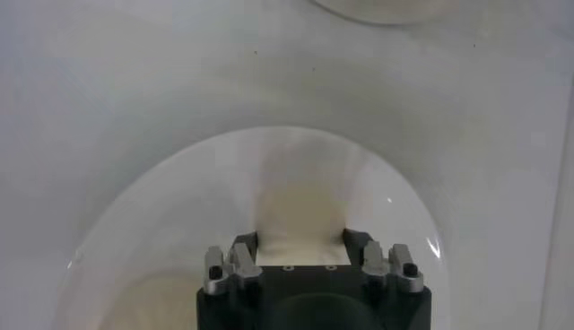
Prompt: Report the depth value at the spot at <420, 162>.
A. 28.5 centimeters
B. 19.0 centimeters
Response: A.

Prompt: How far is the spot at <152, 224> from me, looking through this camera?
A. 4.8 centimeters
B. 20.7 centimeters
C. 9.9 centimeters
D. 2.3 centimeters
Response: B.

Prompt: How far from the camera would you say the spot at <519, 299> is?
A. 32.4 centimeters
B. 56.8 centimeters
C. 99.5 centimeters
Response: A.

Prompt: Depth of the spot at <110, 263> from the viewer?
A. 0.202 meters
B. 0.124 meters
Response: A.

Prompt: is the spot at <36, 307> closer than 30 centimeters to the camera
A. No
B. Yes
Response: B.

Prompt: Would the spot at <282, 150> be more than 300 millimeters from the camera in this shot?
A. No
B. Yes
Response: A.

